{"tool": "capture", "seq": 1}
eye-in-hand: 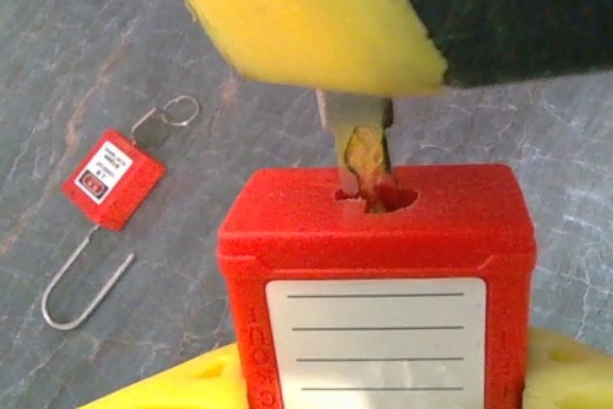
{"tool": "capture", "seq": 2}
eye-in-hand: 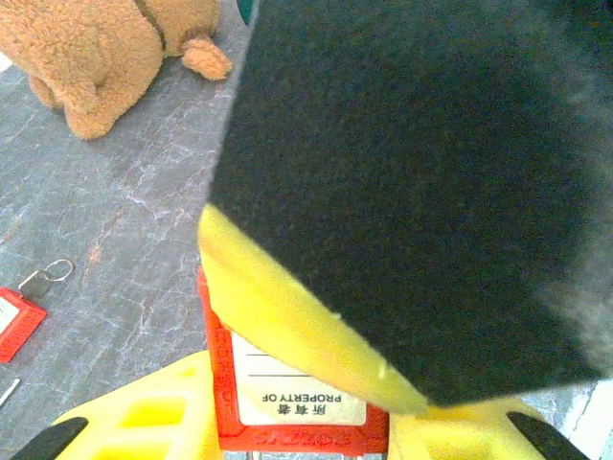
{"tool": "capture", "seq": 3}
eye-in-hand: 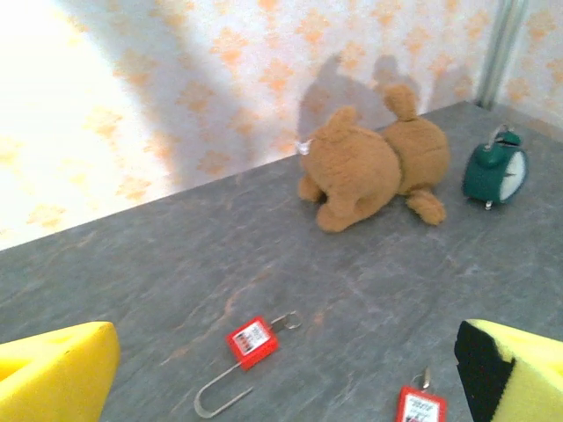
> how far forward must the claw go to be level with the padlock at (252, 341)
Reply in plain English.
20.5 cm or so.
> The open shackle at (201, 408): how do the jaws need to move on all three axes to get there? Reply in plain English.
8.0 cm left, 25.7 cm down and 15.5 cm forward to get there.
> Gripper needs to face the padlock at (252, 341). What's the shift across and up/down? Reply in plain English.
I'd say 3.1 cm left and 21.7 cm down.
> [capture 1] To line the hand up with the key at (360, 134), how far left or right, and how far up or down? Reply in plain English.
You'd go 0.4 cm left and 4.3 cm up.
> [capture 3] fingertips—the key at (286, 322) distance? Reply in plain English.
32.6 cm.
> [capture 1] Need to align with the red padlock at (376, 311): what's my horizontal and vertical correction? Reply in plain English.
Adjust 0.2 cm left and 2.5 cm up.
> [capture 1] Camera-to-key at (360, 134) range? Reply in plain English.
The key at (360, 134) sits about 7.1 cm away.
